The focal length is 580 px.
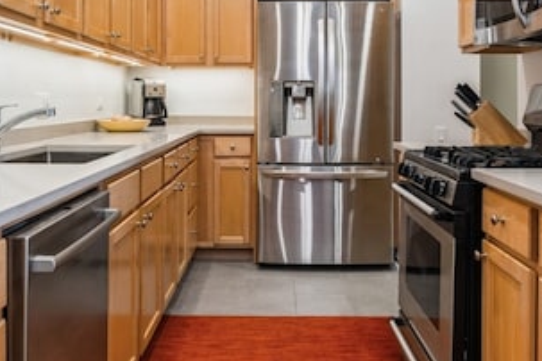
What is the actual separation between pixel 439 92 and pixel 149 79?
2294 mm

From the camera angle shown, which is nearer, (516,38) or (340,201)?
(516,38)

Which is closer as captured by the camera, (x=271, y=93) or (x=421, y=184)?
(x=421, y=184)

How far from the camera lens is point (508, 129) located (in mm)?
2729

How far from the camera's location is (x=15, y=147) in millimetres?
2522

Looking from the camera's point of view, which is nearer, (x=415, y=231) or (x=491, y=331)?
(x=491, y=331)

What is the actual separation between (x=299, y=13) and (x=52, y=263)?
2941 millimetres

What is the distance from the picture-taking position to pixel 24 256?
3.93ft

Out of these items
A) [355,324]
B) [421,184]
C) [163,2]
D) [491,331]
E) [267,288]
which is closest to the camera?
[491,331]

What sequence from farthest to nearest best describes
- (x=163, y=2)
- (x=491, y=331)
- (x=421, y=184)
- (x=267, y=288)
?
(x=163, y=2)
(x=267, y=288)
(x=421, y=184)
(x=491, y=331)

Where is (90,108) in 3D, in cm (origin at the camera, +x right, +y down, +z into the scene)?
(-116, -48, 371)

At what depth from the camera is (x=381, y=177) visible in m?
3.91

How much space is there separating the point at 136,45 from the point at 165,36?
87 cm

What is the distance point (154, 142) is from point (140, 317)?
0.85m

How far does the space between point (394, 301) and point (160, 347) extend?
4.48 ft

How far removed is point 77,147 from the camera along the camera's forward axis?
8.66ft

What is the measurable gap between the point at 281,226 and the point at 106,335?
88.8 inches

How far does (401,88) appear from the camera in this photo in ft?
13.5

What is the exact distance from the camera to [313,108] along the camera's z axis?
387 cm

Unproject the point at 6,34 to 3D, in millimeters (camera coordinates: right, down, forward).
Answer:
(-1116, -621, 2404)

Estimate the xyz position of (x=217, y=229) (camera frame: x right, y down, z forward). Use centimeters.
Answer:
(-38, 33, 416)

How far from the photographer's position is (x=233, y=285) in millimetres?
3699

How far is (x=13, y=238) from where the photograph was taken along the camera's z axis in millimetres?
1192
